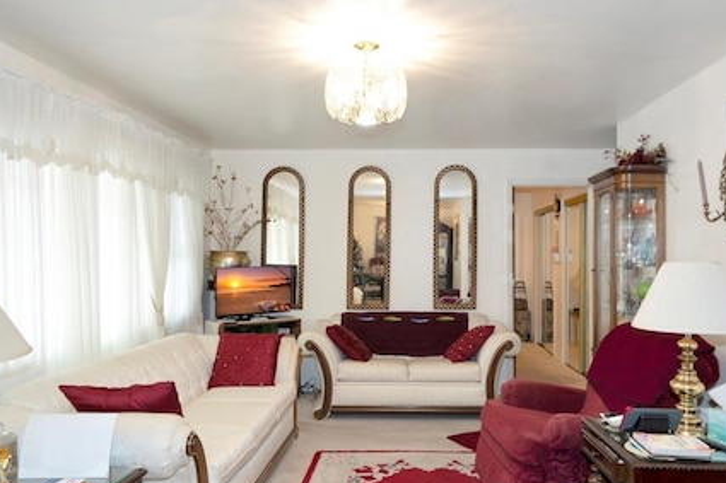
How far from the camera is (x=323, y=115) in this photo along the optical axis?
4514 mm

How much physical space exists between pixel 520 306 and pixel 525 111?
5.33m

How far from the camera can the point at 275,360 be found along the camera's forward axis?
13.2 ft

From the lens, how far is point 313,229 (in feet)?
19.8

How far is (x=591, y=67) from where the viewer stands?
10.8 feet

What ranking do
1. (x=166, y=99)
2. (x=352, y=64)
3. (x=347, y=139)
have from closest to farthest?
1. (x=352, y=64)
2. (x=166, y=99)
3. (x=347, y=139)

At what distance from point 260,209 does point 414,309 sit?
6.46ft

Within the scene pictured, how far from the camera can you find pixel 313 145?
5.78 meters

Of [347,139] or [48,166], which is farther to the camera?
[347,139]

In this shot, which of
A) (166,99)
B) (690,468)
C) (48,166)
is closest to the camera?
(690,468)

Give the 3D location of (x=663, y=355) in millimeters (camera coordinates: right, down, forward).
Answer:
(1487, 566, 2636)

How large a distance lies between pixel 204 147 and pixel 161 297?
188 centimetres

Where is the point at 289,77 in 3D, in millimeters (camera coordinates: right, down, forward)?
(-448, -1012, 3585)

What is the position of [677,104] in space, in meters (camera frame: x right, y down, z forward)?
(2.09, -0.90, 3.64)

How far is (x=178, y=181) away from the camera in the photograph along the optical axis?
511 cm

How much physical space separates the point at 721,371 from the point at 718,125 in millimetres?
1421

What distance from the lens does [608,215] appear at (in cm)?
413

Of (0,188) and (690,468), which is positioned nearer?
(690,468)

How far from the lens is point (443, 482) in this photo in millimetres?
3302

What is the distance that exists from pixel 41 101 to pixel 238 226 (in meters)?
2.90

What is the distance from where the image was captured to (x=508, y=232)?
19.1ft

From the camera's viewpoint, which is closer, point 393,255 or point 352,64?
point 352,64

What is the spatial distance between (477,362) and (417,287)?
1.30 meters
